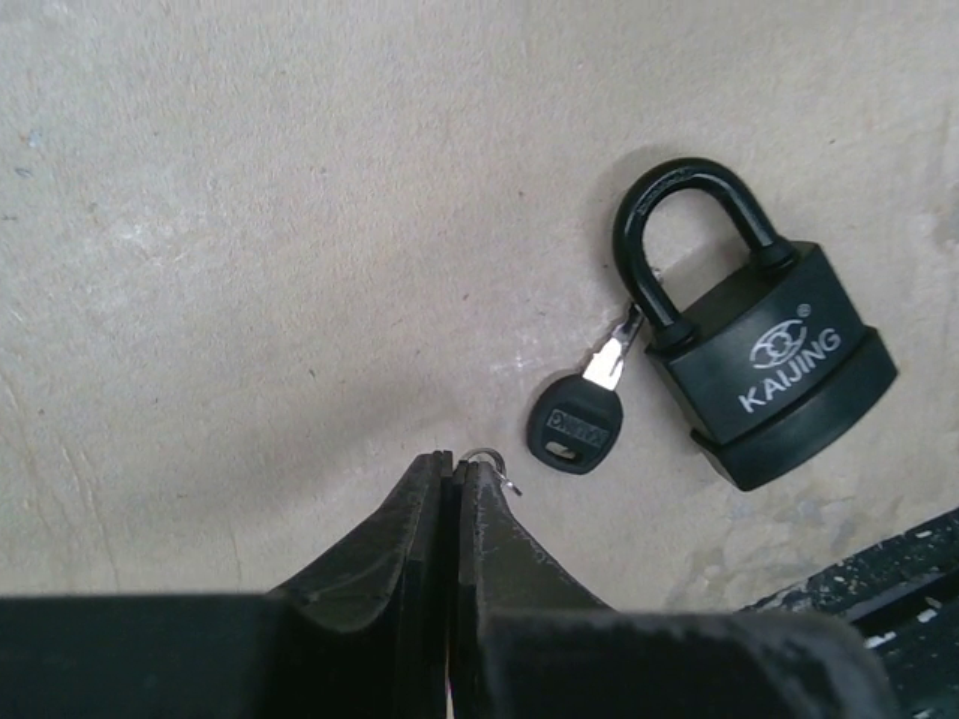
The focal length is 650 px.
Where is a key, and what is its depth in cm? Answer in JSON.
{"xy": [576, 418], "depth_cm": 18.4}
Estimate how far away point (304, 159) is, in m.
0.157
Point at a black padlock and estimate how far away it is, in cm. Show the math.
Pixel: (773, 363)
Endpoints: (643, 175), (826, 445)
Size in the image = √((826 − 643)² + (445 − 175)²) = 326 px
Real size ≈ 8.9 cm
Depth = focal length × real size / size in the image = 650 × 8.9 / 326 = 17.7 cm
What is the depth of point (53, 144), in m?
0.145
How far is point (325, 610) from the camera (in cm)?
6.4
